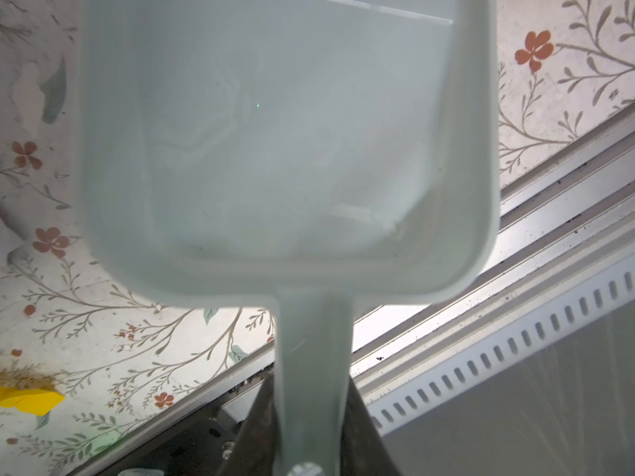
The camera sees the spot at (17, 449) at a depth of 20.3 cm.
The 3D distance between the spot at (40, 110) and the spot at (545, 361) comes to 37.3 cm.
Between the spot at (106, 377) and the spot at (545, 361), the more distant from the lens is the spot at (545, 361).
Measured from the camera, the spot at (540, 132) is 16.1 cm away.
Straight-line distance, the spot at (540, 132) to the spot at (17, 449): 43.0 cm.
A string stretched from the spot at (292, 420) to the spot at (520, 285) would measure 19.4 cm.
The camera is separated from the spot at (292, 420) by 7.3 cm.
